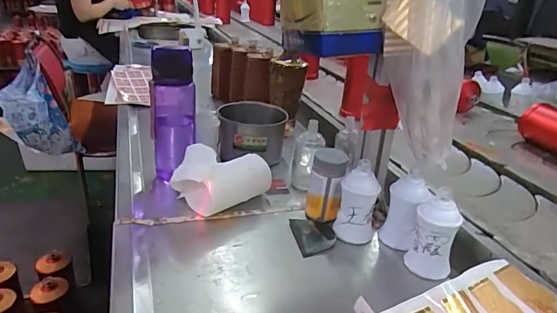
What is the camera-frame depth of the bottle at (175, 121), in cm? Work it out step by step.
Edges: (161, 46), (168, 181)
Physical span across the view: about 23.2 cm
Span in pixels = sqrt((168 - 161)^2 + (181 - 46)^2) = 135 px
Focal length: about 410 px
Depth = focal length * physical span / span in pixels = 410 * 23.2 / 135 = 70.5 cm
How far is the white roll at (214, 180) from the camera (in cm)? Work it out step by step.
Edges: (170, 180), (272, 180)
Physical span across the view: about 16.5 cm
Span in pixels = 272 - 170 = 102 px
Depth = focal length * physical span / span in pixels = 410 * 16.5 / 102 = 66.3 cm
